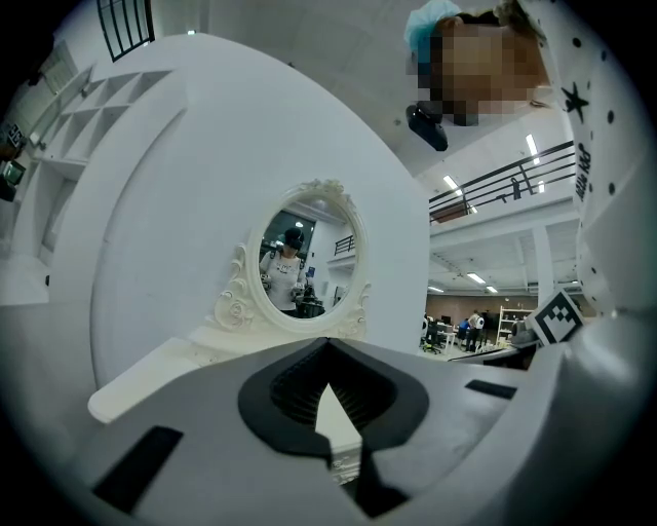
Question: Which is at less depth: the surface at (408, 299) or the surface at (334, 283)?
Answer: The surface at (334, 283).

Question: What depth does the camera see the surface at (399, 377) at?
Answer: 58 mm.

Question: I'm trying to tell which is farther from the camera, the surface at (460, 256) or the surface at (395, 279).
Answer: The surface at (460, 256).

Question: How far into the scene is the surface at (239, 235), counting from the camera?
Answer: 564 mm.

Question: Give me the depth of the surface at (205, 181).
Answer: 522 mm.

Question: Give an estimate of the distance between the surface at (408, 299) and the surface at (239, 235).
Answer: 997 mm.

